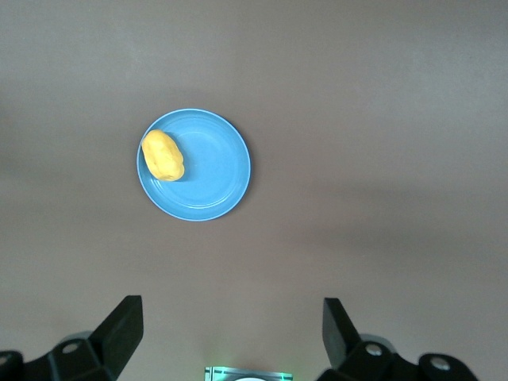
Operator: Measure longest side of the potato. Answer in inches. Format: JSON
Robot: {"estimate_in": 3.6}
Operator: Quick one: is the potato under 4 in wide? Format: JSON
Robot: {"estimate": true}
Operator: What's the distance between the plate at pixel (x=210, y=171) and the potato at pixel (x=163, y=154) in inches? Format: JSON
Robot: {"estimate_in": 3.6}
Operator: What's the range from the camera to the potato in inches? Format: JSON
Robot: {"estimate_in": 19.6}
